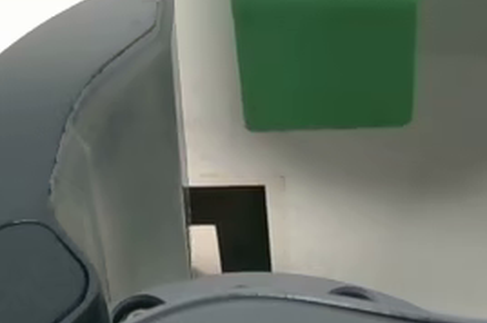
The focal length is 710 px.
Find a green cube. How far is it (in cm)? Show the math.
Location: (326, 19)
Edges: (233, 22), (417, 16)
Apparent size = √((417 - 233)² + (22 - 16)²) = 184 px
Real size ≈ 3.8 cm
Depth = focal length · real size / apparent size = 710 · 3.8 / 184 = 14.7 cm
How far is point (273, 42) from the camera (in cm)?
15.5
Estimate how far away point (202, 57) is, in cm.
21.0
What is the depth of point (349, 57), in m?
0.15
